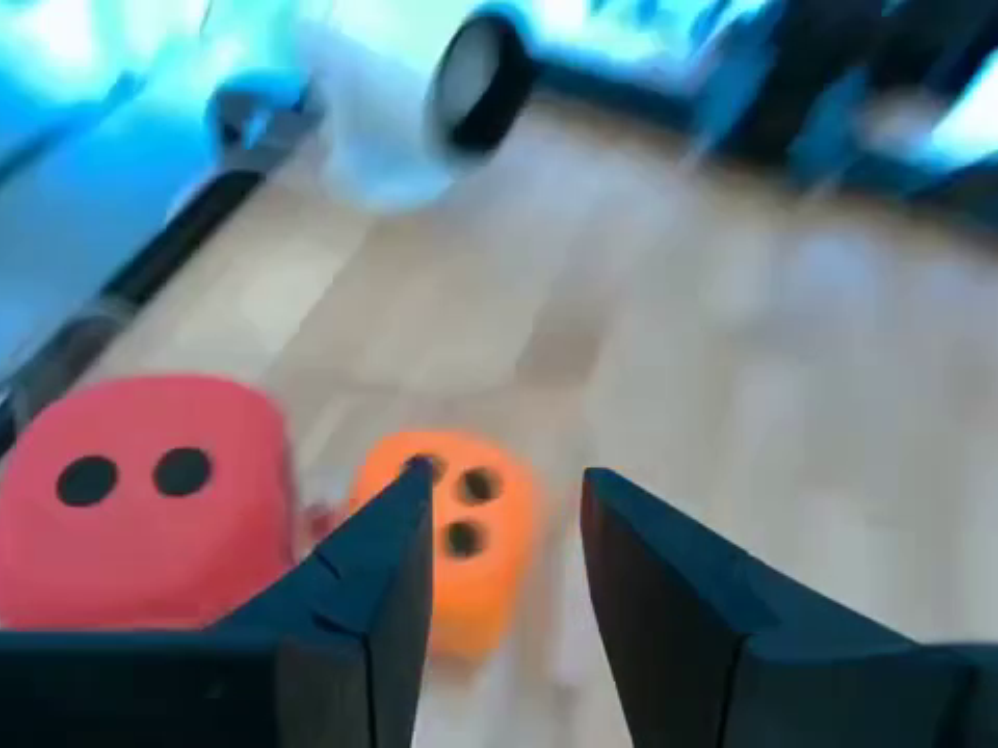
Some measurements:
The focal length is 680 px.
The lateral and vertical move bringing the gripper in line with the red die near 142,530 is 0.100 meters left and 0.056 meters down.
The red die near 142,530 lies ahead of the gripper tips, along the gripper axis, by 0.077 meters.
